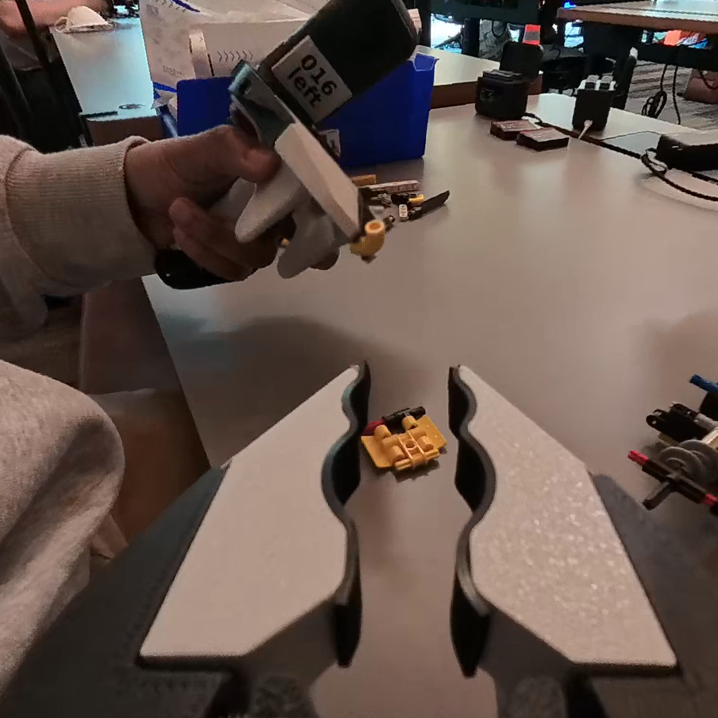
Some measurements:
The camera sees the small yellow sub-assembly @ (x=404, y=444) at a depth of 251 mm.
From the lens, the blue bin @ (x=382, y=116) is about 616 mm away.
Seen from the camera, the grey table @ (x=560, y=280) lies at a depth of 391 mm.
Relative to the camera, the point at (x=250, y=249) is deeper than the point at (x=359, y=525) by 83 mm.
A string stretched from the black power adapter @ (x=717, y=146) to the blue bin @ (x=382, y=116) would measure 394 mm.
The depth at the black power adapter @ (x=717, y=146) is 589 mm.
